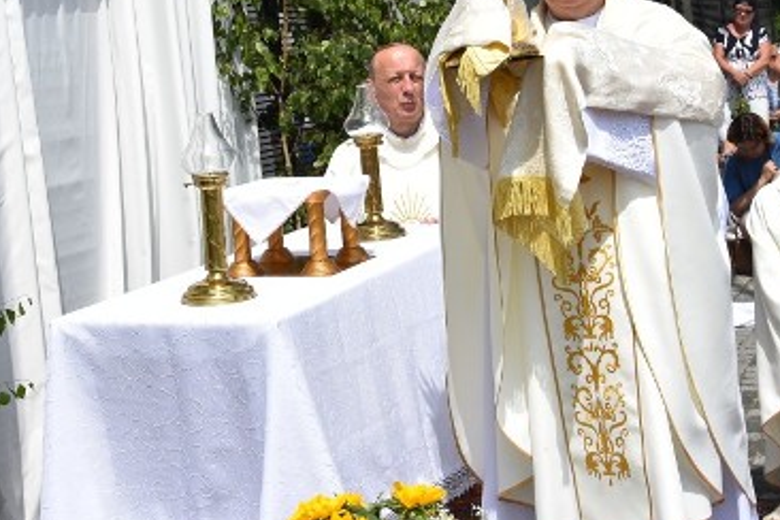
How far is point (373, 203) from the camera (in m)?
5.42
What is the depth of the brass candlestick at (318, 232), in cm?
476.6
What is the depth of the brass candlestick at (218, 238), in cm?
453.1
